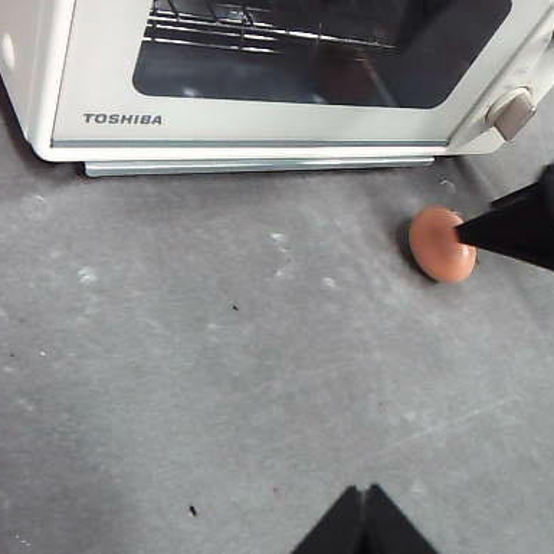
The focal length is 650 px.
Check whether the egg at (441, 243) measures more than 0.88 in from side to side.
Yes

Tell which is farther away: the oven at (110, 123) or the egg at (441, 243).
egg

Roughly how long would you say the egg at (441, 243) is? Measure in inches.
2.3

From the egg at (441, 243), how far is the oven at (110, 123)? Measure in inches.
8.9

